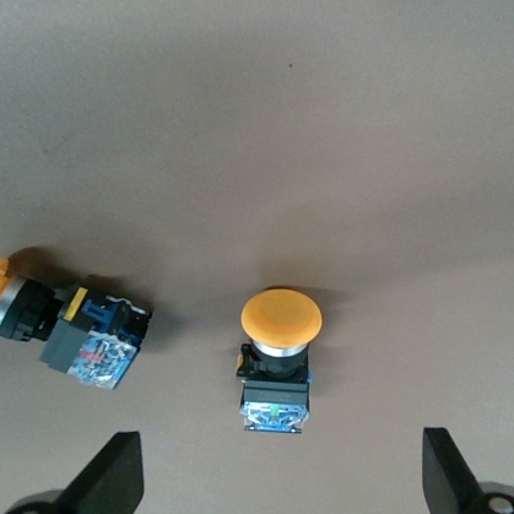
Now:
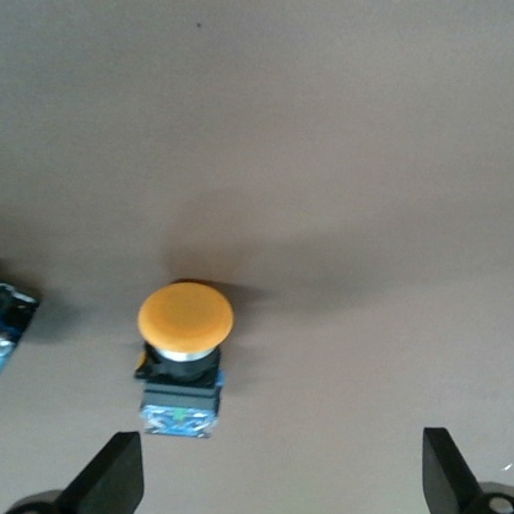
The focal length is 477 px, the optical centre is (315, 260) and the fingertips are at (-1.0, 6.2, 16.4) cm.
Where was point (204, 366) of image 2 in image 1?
[297, 362]
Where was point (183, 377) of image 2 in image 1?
[279, 373]
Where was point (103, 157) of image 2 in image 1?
[209, 182]
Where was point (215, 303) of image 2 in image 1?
[305, 304]
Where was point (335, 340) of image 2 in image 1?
[411, 336]
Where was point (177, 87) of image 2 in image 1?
[271, 118]
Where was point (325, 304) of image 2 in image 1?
[401, 302]
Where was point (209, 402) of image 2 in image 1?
[301, 397]
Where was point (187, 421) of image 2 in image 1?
[281, 417]
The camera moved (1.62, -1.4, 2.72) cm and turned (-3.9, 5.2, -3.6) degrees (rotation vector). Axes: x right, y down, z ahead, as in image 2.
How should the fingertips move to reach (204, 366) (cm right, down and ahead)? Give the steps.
In image 1: (297, 362)
Lens distortion: small
Without the rotation = (297, 362) rotated by (3.9, -5.2, 3.6) degrees = (249, 326)
Shift in x = 249 − 204 = 45 px
Pixels from centre = 249 − 315 = -66 px
Depth = (focal length × move right − pixels from centre × move ahead) ÷ shift = (477 × 1.62 − (-66) × 2.72) ÷ 45 = (772.74 − (-179.52)) ÷ 45 = 952.26 ÷ 45 = 21.2 cm
Right of the camera = (x − centre x) × depth ÷ focal length = (204 − 315) × 21.2 ÷ 477 = -4.9 cm
Down from the camera = (y − centre y) × depth ÷ focal length = (366 − 260) × 21.2 ÷ 477 = 4.7 cm
From the fingertips = (right, down, depth) − fingertips = (-4.9, 4.7, 21.2) − (-1.0, 6.2, 16.4) = (-3.9, -1.5, 4.8) cm
Between the fingers? no
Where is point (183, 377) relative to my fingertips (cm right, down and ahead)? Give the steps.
In image 1: (279, 373)
Lens distortion: small
Without the rotation = (279, 373) rotated by (3.9, -5.2, 3.6) degrees = (230, 336)
Shift in x = 230 − 183 = 47 px
Pixels from centre = 230 − 315 = -85 px
Depth = (focal length × move right − pixels from centre × move ahead) ÷ shift = (477 × 1.62 − (-85) × 2.72) ÷ 47 = (772.74 − (-231.2)) ÷ 47 = 1003.94 ÷ 47 = 21.4 cm
Right of the camera = (x − centre x) × depth ÷ focal length = (183 − 315) × 21.4 ÷ 477 = -5.9 cm
Down from the camera = (y − centre y) × depth ÷ focal length = (377 − 260) × 21.4 ÷ 477 = 5.2 cm
From the fingertips = (right, down, depth) − fingertips = (-5.9, 5.2, 21.4) − (-1.0, 6.2, 16.4) = (-4.9, -1.0, 5.0) cm
Between the fingers? no
